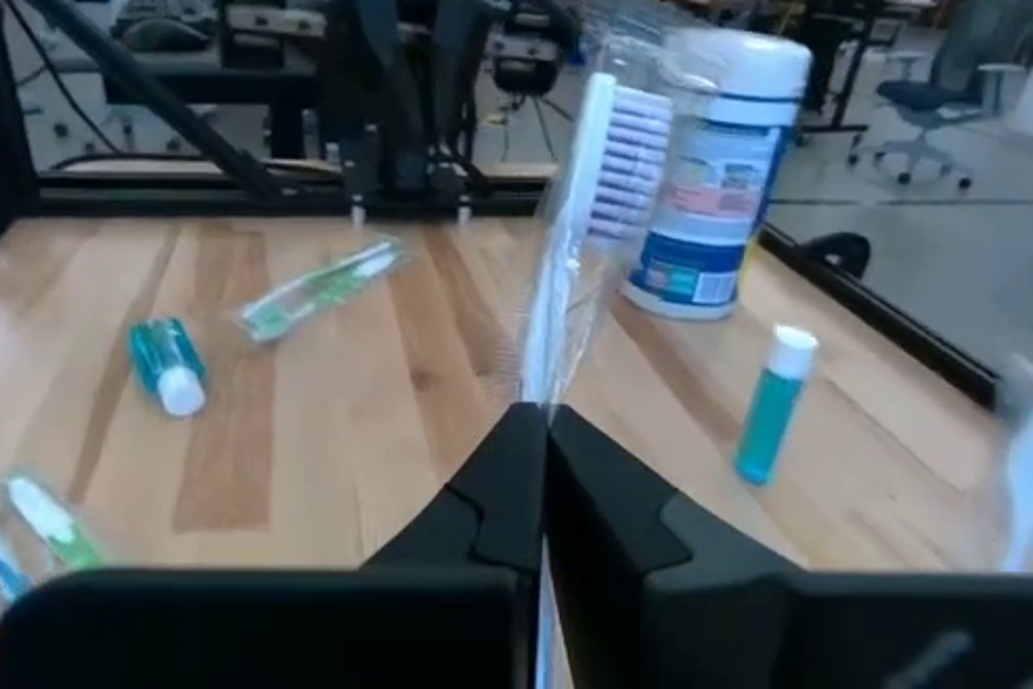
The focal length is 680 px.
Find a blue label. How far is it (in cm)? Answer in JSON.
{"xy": [688, 271], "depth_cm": 53.9}
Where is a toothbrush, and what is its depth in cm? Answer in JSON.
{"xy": [319, 290], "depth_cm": 54.1}
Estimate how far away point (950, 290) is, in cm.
286.9
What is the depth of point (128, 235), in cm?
60.8
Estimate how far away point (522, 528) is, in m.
0.066
